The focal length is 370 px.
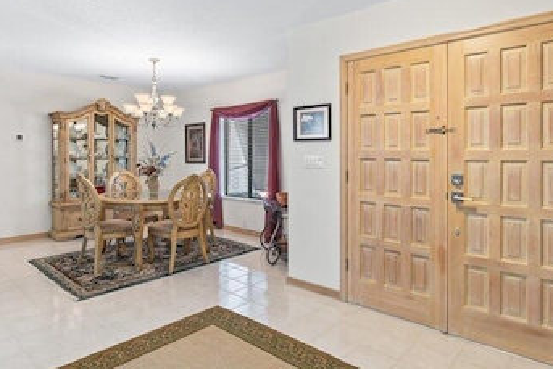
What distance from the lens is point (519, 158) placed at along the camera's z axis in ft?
7.43

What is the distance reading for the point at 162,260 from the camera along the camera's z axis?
14.3 ft

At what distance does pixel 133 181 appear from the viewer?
5186 mm

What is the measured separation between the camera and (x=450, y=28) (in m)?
2.46

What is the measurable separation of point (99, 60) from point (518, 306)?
475 cm

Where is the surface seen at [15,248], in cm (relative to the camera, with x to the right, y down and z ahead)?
(-338, 80, 478)

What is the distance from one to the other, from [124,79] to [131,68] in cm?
91

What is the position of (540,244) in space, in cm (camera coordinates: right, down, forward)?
(155, 33, 225)

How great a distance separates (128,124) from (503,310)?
5495 mm

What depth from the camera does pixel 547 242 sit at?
2.24 meters

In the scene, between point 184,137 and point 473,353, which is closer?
point 473,353

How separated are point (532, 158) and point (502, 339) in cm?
113

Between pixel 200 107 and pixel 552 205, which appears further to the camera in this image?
pixel 200 107

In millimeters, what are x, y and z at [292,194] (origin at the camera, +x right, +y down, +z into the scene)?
(144, 69, 3467)

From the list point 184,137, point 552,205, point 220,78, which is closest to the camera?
point 552,205

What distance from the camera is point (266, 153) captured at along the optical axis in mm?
5566

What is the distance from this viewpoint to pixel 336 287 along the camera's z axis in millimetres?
3211

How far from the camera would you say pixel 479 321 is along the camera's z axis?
249cm

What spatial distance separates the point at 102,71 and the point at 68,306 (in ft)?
11.0

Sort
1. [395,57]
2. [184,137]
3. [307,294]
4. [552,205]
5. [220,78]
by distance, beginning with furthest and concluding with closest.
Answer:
1. [184,137]
2. [220,78]
3. [307,294]
4. [395,57]
5. [552,205]

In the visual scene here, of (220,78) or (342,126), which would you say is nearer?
(342,126)

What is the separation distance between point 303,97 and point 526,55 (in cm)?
165

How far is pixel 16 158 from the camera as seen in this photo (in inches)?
201
